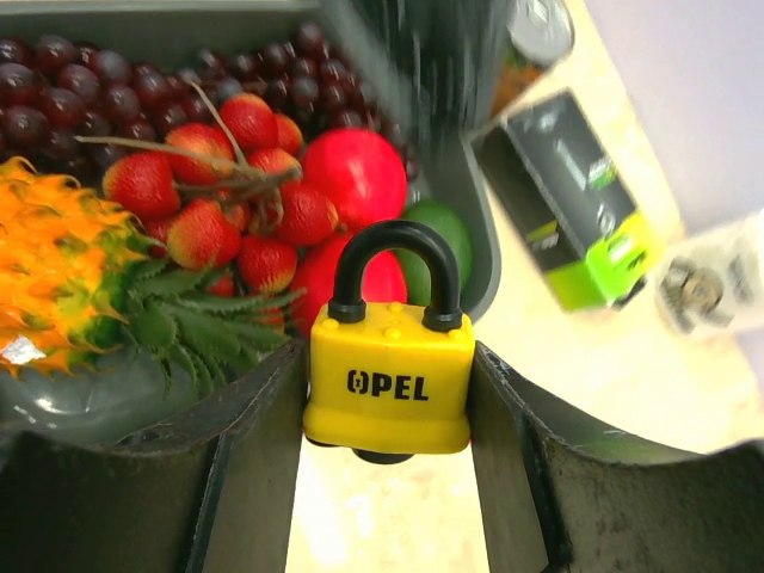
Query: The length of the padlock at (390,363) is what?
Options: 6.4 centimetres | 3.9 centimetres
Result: 6.4 centimetres
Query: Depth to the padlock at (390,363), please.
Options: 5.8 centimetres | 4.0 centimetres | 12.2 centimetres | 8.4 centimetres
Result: 12.2 centimetres
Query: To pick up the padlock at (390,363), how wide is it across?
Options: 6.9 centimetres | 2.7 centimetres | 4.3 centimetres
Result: 4.3 centimetres
